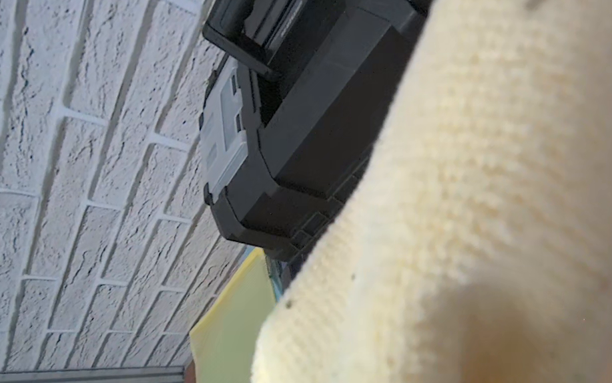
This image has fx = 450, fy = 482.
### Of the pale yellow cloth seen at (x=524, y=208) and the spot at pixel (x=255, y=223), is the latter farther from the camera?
Yes.

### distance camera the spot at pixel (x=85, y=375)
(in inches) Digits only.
40.0

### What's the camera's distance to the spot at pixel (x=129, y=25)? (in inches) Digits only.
21.4

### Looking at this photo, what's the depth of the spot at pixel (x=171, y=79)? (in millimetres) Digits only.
588

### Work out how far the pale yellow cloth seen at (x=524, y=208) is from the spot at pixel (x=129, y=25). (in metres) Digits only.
0.548

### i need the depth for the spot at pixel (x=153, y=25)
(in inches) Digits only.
21.4

